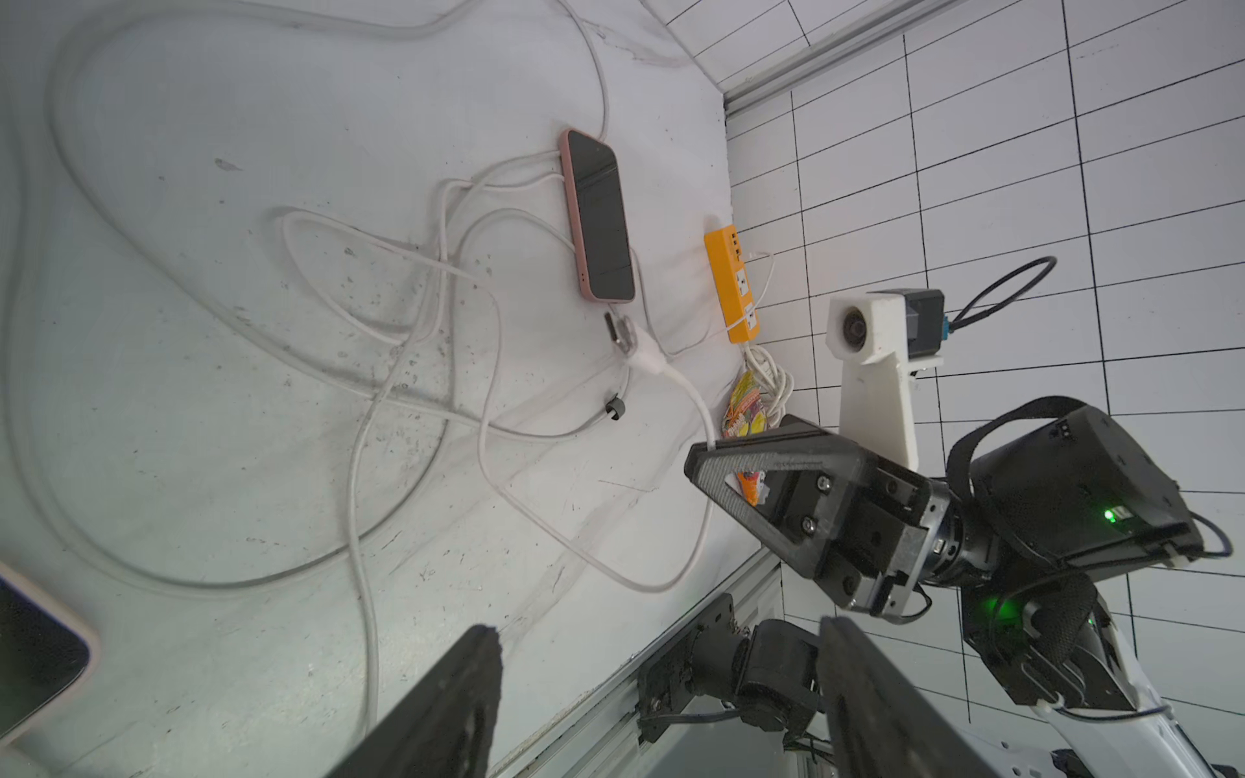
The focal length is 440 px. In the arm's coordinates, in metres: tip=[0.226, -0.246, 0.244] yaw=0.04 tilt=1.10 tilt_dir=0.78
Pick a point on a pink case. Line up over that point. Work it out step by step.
Pink case: at (564, 139)
Where the gripper would land: (280, 546)
Offset right in the image ≈ 0.166 m
Offset up in the image ≈ 0.314 m
Image right, in the arm's axes = (cos(yaw), sin(yaw)) = (cos(0.04), sin(0.04)) = (0.999, 0.040)
Image up, in the arm's axes = (-sin(yaw), cos(yaw)) = (-0.040, 0.999)
Move = offset right × image right + offset up × image up = 0.166 × (0.999, 0.040) + 0.314 × (-0.040, 0.999) = (0.153, 0.320) m
Target = tip + move = (0.226, -0.246) + (0.153, 0.320) = (0.379, 0.074) m
Distance to move = √(0.153² + 0.320²) = 0.355 m
Lined up already (within 0.02 m)? 0.355 ≥ 0.02, so no
